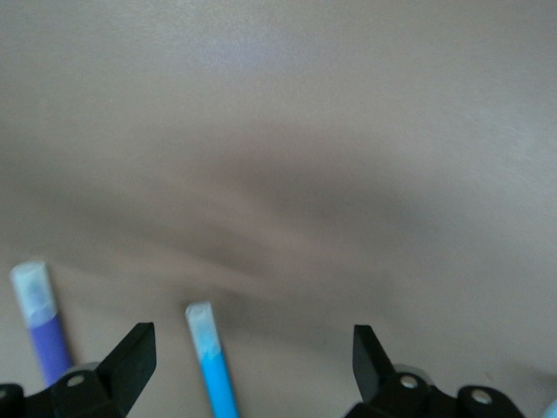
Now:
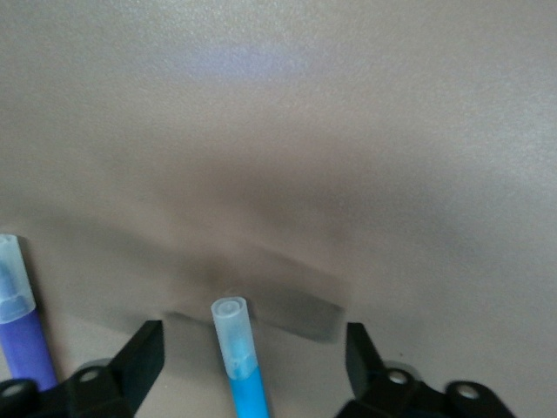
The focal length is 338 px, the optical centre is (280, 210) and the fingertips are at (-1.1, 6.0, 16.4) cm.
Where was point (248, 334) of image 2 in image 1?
[213, 330]
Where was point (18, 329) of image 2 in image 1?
[44, 329]
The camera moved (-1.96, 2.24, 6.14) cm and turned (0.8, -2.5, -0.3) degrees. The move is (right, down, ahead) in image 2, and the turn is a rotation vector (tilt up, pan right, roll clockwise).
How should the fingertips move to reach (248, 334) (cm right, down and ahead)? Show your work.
Same point in image 1: (213, 330)
Lens distortion: small
With the camera's turn undone = (213, 330) rotated by (-0.8, 2.5, 0.3) degrees = (227, 334)
Shift in x = 227 - 248 = -21 px
Pixels from centre = 227 - 280 = -53 px
Depth = (focal length * move right - pixels from centre * move ahead) / shift = (338 * (-1.96) - (-53) * 6.14) / (-21) = (-662.48 - (-325.42)) / (-21) = -337.06 / (-21) = 16.1 cm
Right of the camera = (x - centre x) * depth / focal length = (248 - 280) * 16.1 / 338 = -1.5 cm
Down from the camera = (y - centre y) * depth / focal length = (334 - 210) * 16.1 / 338 = 5.9 cm
Offset = (right, down, depth) - fingertips = (-1.5, 5.9, 16.1) - (-1.1, 6.0, 16.4) = (-0.4, -0.1, -0.3) cm
Would the fingertips close on that exact spot? yes
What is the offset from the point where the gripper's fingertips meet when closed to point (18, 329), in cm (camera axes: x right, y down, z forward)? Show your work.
Same point in image 1: (44, 329)
Lens distortion: small
With the camera's turn undone = (44, 329) rotated by (-0.8, 2.5, 0.3) degrees = (64, 330)
Shift in x = 64 - 18 = 46 px
Pixels from centre = 64 - 280 = -216 px
Depth = (focal length * move right - pixels from centre * move ahead) / shift = (338 * (-1.96) - (-216) * 6.14) / 46 = (-662.48 - (-1326.24)) / 46 = 663.76 / 46 = 14.4 cm
Right of the camera: about -11.3 cm
Down from the camera: about 5.2 cm
Offset = (right, down, depth) - fingertips = (-11.3, 5.2, 14.4) - (-1.1, 6.0, 16.4) = (-10.2, -0.8, -2.0) cm
Would the fingertips close on that exact spot? no
